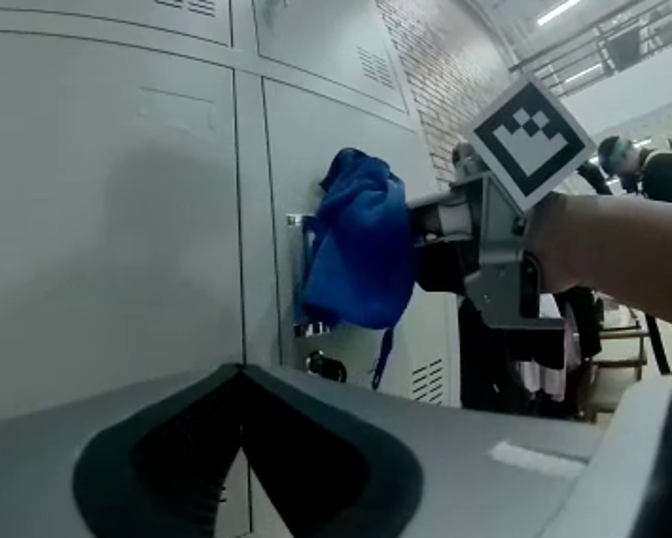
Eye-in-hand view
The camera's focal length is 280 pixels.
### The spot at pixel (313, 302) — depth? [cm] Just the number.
20.5

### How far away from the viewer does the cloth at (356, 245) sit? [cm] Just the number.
21.3

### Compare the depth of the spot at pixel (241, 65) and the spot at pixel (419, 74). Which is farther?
spot at pixel (419, 74)

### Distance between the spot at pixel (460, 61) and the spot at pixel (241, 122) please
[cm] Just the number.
346.5

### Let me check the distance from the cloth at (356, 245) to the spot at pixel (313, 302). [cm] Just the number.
5.1

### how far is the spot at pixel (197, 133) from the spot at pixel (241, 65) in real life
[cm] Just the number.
10.2

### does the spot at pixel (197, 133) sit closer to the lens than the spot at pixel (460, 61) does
yep

